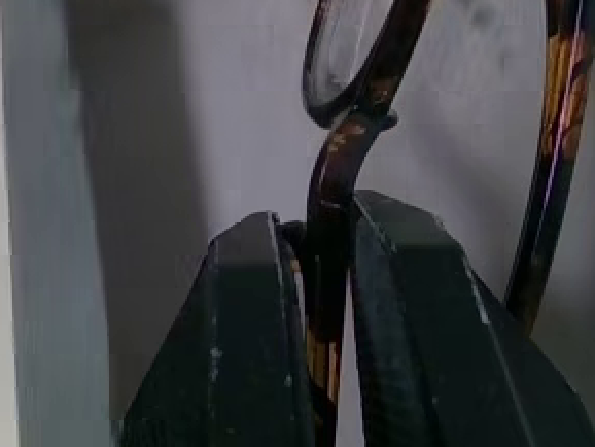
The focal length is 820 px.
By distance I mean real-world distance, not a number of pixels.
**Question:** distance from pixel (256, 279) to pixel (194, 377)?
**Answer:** 1.4cm

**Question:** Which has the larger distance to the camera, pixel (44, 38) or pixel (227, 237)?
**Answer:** Pixel (44, 38)

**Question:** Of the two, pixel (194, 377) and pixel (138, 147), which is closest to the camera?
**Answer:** Pixel (194, 377)

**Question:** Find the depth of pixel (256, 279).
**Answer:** 7.9cm

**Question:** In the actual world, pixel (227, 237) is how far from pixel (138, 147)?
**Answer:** 8.2cm

